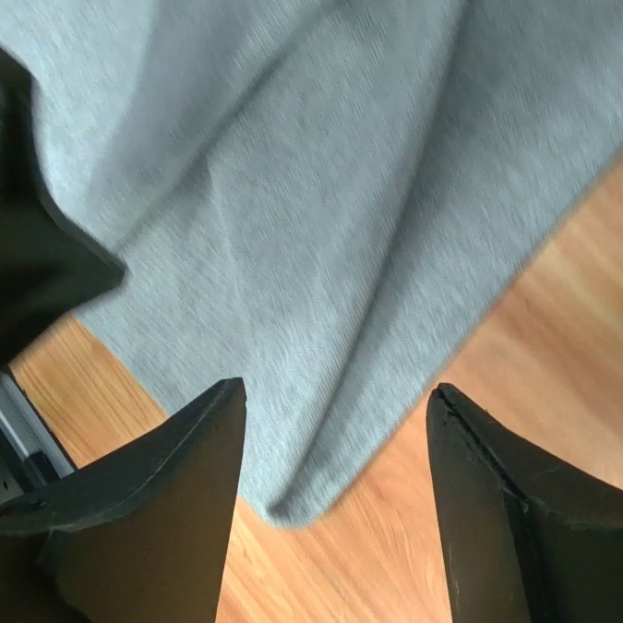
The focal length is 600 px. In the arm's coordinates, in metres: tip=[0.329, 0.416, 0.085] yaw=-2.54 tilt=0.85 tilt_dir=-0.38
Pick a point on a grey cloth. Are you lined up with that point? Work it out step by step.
Grey cloth: at (324, 153)
Spot straight below the gripper: (439, 341)
Offset right in the picture ≈ -0.047 m
Offset up in the picture ≈ 0.065 m
Picture right, in the arm's axes = (cos(yaw), sin(yaw)) = (cos(-2.54), sin(-2.54)) = (-0.824, -0.566)
Picture up, in the arm's axes = (-sin(yaw), cos(yaw)) = (0.566, -0.824)
Move = offset right × picture right + offset up × picture up = -0.047 × (-0.824, -0.566) + 0.065 × (0.566, -0.824) = (0.076, -0.027) m
Goal = tip + move = (0.329, 0.416) + (0.076, -0.027) = (0.405, 0.389) m
Distance to move = √(0.076² + (-0.027)²) = 0.081 m
Lined up (within 0.02 m)? 0.081 ≥ 0.02, so no
